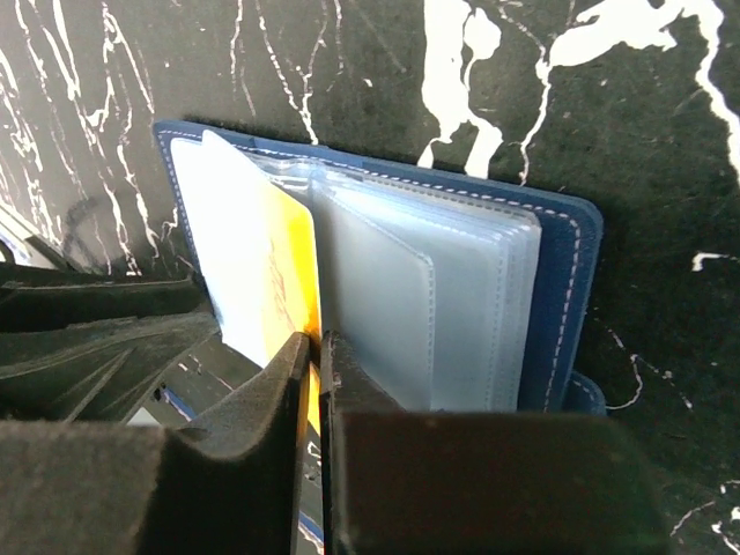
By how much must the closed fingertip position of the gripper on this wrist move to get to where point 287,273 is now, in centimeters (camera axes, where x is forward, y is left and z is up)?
(0.6, 0.9, 2.0)

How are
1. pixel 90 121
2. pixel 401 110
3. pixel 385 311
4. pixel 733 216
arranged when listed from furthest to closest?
pixel 90 121
pixel 385 311
pixel 401 110
pixel 733 216

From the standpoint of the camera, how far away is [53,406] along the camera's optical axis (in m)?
0.181

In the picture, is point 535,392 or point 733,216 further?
point 535,392

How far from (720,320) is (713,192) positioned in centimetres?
2.4

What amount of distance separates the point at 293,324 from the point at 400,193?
0.062 metres

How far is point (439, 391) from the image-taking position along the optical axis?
0.452 feet

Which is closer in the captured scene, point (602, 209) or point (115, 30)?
point (602, 209)

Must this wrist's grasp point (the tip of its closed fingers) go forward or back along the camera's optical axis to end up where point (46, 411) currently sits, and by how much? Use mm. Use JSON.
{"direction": "forward", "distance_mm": 32}

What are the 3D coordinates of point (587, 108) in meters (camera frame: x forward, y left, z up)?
(0.093, -0.039, 0.030)

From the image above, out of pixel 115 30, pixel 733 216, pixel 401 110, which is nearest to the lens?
pixel 733 216

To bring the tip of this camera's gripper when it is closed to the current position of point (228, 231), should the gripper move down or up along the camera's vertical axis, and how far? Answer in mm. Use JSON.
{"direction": "up", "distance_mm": 36}

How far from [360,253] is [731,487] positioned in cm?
9.7

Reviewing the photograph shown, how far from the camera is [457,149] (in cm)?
11.3

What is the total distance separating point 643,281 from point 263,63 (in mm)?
112

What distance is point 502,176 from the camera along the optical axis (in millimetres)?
109

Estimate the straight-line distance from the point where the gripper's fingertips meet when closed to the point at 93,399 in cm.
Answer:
10.7

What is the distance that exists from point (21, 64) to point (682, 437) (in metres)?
0.335

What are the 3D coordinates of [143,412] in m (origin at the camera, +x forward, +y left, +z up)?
(0.410, 0.191, -0.114)

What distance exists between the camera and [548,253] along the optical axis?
0.351ft

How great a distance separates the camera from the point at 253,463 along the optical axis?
0.061 m

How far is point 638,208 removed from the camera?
94mm

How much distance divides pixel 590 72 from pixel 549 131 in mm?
12

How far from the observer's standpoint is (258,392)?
0.308 ft

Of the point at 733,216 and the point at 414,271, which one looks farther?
the point at 414,271

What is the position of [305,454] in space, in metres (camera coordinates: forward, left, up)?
(0.235, 0.031, -0.084)

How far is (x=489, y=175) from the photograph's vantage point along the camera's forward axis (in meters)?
0.111
